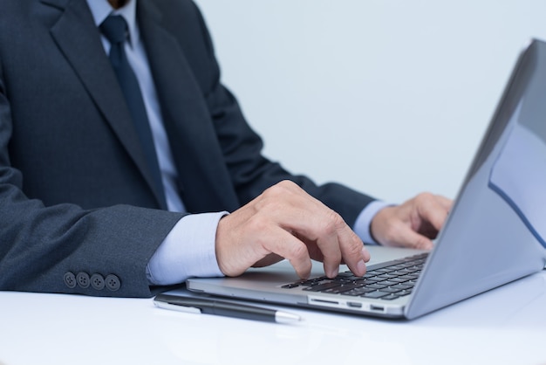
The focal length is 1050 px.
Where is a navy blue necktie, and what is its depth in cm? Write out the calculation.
Location: (132, 92)
Opposite edges: (109, 17), (165, 205)
Size in the image = sqrt((165 - 109)**2 + (205 - 17)**2) = 196 px
Physical size ~ 27.9 cm
Distance from the camera = focal length * physical size / size in the image = 1050 * 27.9 / 196 = 149.5 cm
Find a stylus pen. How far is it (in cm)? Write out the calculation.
Location: (223, 308)
Opposite edges: (153, 299), (300, 319)
Size in the image = sqrt((300 - 153)**2 + (319 - 299)**2) = 148 px
Physical size ~ 13.2 cm
Distance from the camera = focal length * physical size / size in the image = 1050 * 13.2 / 148 = 93.6 cm
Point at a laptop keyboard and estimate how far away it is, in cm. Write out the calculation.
Location: (371, 282)
Opposite edges: (283, 287), (419, 272)
Size in the image = sqrt((419 - 283)**2 + (287 - 272)**2) = 137 px
Physical size ~ 12.9 cm
Distance from the camera = focal length * physical size / size in the image = 1050 * 12.9 / 137 = 98.9 cm
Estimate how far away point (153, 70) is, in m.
1.61
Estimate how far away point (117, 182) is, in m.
1.43
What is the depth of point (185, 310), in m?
0.96
